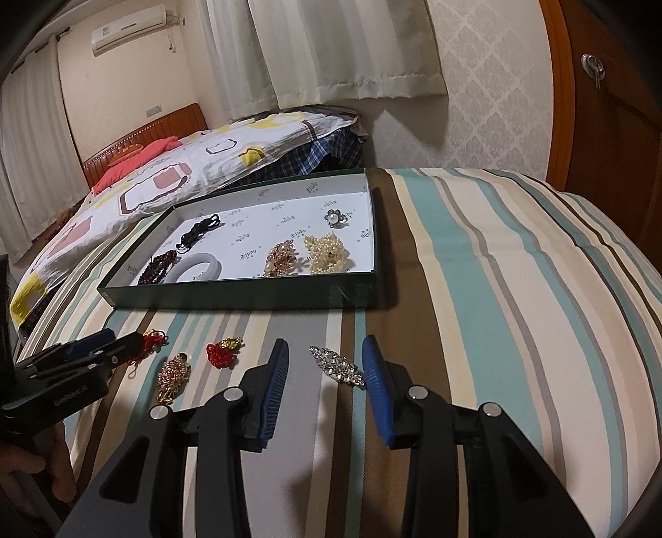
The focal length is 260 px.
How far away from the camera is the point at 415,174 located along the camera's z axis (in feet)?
1.319

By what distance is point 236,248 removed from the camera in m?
0.279

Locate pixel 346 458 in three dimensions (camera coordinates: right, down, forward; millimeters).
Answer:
(12, 92, 110)

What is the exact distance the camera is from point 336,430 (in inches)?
4.85

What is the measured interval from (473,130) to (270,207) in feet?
2.199

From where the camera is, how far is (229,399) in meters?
0.072

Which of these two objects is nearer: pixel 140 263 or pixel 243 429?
pixel 243 429

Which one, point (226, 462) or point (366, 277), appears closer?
point (226, 462)

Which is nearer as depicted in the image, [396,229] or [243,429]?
[243,429]

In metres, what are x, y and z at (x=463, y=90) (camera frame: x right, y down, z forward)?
(0.412, -0.568, 0.491)

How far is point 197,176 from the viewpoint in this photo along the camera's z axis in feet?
2.155

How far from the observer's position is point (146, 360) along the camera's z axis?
0.179 meters

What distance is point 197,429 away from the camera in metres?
0.063

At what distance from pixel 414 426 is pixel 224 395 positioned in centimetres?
6.2

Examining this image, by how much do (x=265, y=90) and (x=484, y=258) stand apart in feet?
4.530

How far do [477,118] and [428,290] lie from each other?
2.310 ft

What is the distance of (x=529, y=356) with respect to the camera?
0.122 metres

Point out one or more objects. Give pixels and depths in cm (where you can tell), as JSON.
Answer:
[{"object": "gold brooch", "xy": [174, 377], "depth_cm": 15.3}, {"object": "small red charm", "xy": [221, 352], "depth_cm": 16.3}, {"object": "green tray", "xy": [248, 296], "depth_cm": 18.8}, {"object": "striped bedspread", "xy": [517, 290], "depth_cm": 16.4}, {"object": "rhinestone clip", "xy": [337, 366], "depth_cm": 14.9}, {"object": "wooden door", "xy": [612, 104]}]
